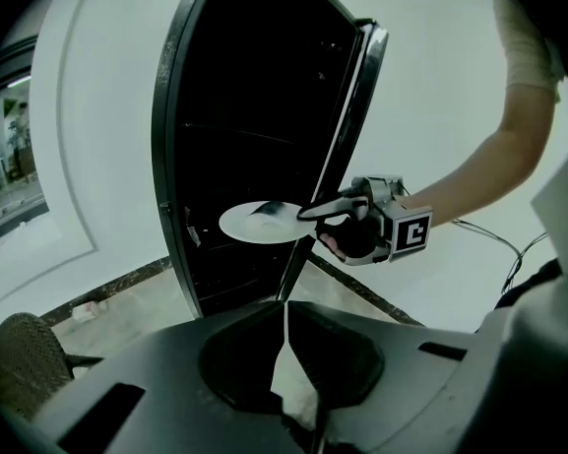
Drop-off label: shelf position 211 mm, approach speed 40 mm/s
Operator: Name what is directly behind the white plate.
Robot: A tall black door-like or cabinet-like object
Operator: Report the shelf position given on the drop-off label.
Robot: 211 mm
Operator: Tell me the distance between the camera and the spot at pixel column 359, row 213.
Robot: approximately 21.2 cm
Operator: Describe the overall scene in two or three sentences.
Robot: A person's arm reaches in from the right with a device on the hand, holding a white plate in front of a tall, dark, door-like or cabinet-like object. Pale walls with dark baseboards surround it, and a window is visible on the left. The dark jaws of a gripper appear at the bottom of the view.
Operator: I'd like to know the distance between the plate at column 255, row 224 and the spot at pixel column 314, row 227.
Robot: approximately 8.8 cm
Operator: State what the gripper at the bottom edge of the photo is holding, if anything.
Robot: Nothing
